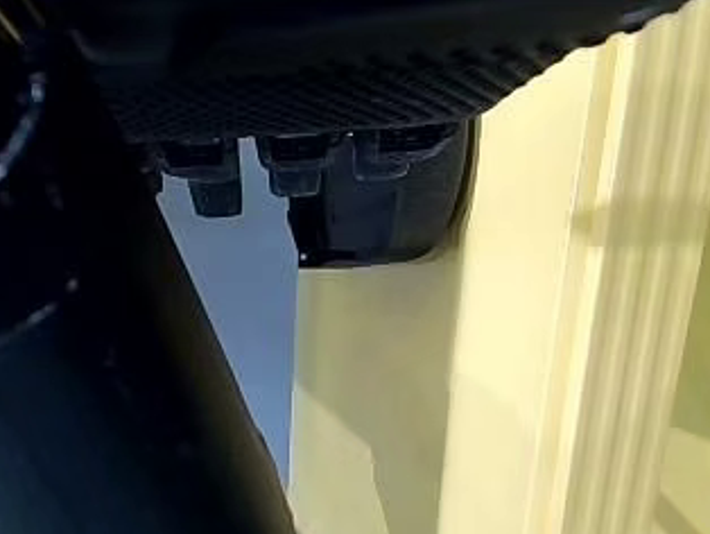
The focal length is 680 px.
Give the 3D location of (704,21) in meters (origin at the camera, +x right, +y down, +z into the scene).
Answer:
(0.124, -0.086, 0.292)

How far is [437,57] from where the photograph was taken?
0.068 meters

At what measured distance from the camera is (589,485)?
298 millimetres

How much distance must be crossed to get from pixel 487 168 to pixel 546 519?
0.172 meters

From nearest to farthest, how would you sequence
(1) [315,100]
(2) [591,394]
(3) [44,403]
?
(3) [44,403] → (1) [315,100] → (2) [591,394]

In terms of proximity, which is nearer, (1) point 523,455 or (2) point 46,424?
(2) point 46,424

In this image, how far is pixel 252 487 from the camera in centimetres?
6.5

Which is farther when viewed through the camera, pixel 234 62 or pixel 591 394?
pixel 591 394

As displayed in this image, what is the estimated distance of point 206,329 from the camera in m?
0.064

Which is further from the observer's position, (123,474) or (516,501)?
(516,501)

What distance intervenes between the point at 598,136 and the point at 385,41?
249 millimetres

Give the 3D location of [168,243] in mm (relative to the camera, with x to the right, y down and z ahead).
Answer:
(-17, -2, 61)

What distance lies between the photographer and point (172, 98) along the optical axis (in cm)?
7.3

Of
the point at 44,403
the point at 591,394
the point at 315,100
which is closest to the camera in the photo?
the point at 44,403

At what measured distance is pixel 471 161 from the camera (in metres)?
0.386

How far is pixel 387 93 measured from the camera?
0.251ft

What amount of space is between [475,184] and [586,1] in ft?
1.052

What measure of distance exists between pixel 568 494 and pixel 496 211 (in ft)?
0.455

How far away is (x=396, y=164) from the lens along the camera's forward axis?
135 mm

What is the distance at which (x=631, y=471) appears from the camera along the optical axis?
0.997 feet

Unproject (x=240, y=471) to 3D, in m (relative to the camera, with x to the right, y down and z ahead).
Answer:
(-0.011, 0.020, 0.063)

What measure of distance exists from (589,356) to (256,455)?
248 mm

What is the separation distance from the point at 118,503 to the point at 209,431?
0.011 meters
